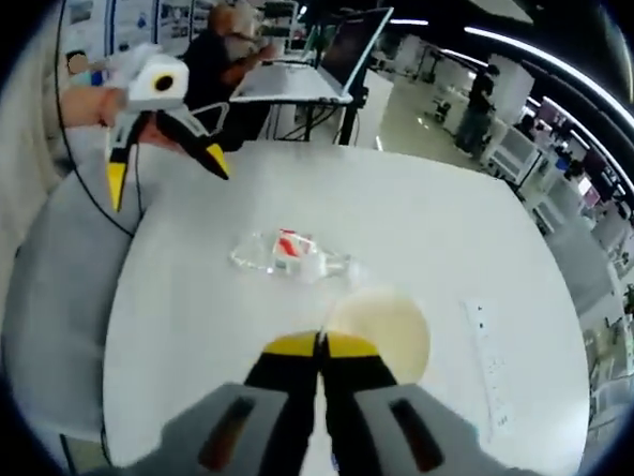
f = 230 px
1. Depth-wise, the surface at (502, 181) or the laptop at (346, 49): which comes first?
The laptop at (346, 49)
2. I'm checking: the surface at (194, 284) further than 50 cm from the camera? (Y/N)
N
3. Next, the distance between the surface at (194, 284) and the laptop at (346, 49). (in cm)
About 60 cm
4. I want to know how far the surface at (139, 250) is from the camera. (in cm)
About 29 cm
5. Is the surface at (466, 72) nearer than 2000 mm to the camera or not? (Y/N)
N
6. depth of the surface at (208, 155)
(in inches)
About 9 in
